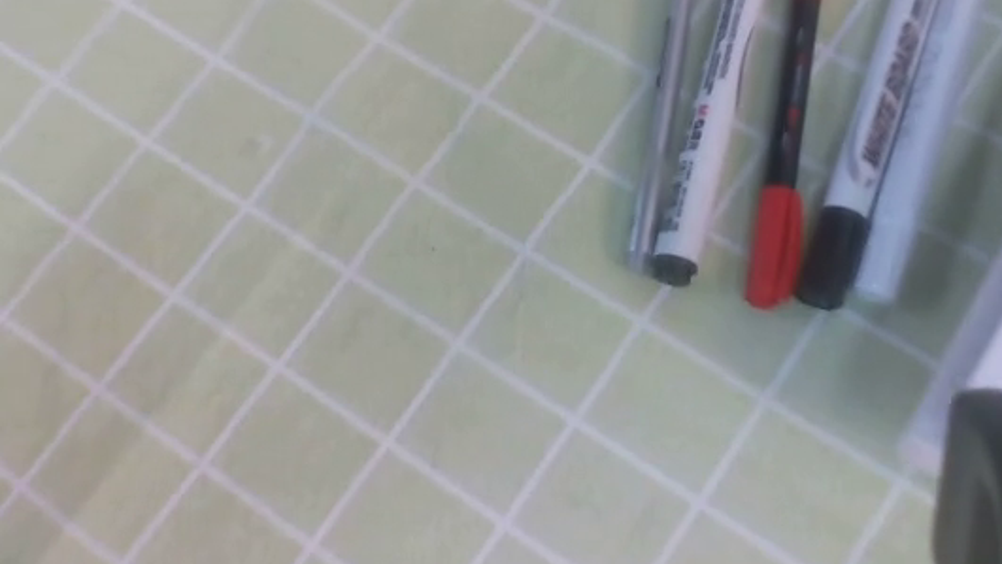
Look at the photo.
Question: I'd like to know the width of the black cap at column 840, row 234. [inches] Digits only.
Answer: 0.7

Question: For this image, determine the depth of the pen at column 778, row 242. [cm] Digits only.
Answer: 37.3

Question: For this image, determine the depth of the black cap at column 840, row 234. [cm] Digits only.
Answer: 36.9

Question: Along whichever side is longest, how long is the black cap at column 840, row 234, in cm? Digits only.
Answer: 3.3

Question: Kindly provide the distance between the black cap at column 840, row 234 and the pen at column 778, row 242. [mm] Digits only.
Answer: 20

